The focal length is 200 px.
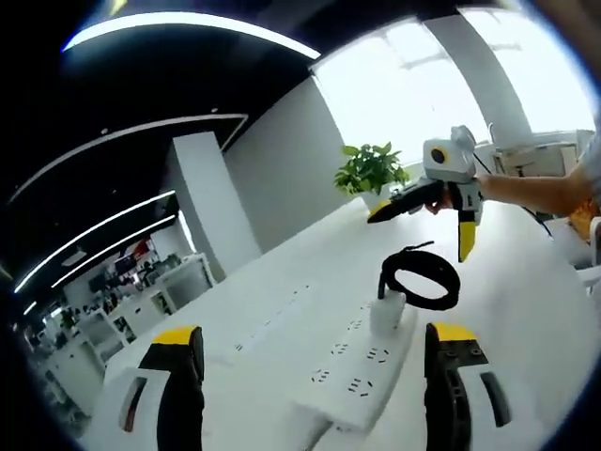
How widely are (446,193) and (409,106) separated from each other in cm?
214.2

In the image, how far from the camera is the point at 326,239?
33.58 inches

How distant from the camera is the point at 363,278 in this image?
41.8 centimetres

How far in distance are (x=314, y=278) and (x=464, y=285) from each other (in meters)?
0.368

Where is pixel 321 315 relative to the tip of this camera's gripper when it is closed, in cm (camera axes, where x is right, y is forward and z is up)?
(2.5, 22.6, -9.6)

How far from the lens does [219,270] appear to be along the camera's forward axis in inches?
100.11

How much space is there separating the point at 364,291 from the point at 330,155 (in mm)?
2278

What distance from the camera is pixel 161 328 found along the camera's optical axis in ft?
1.759

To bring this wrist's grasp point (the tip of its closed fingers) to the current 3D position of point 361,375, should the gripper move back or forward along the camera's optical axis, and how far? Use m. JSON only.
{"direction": "forward", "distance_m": 0.039}

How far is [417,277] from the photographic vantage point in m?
0.325

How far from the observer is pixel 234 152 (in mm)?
3152

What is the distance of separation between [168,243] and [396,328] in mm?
5120

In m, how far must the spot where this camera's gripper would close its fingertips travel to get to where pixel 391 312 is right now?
0.119

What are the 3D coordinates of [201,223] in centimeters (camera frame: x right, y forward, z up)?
(-141.8, 234.6, 17.4)

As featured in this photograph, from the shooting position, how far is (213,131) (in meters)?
2.578

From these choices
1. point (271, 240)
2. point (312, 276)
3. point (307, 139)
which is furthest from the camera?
point (271, 240)

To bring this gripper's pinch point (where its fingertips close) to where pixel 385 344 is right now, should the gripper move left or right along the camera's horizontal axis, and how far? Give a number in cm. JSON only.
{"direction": "right", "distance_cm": 8.9}

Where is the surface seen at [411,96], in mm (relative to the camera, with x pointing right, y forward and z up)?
(1126, 1575, 1540)

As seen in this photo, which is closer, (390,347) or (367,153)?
(390,347)

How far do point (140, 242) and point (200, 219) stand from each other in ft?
9.642

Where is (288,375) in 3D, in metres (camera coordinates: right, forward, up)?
(-0.029, 0.231, -0.196)

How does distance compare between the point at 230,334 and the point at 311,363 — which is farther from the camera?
the point at 230,334

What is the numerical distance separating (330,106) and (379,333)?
254.1cm

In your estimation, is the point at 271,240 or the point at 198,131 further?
the point at 271,240

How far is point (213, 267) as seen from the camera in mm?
2585

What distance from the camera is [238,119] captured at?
102.22 inches

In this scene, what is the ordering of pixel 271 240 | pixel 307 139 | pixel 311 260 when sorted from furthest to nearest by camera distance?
pixel 271 240 → pixel 307 139 → pixel 311 260
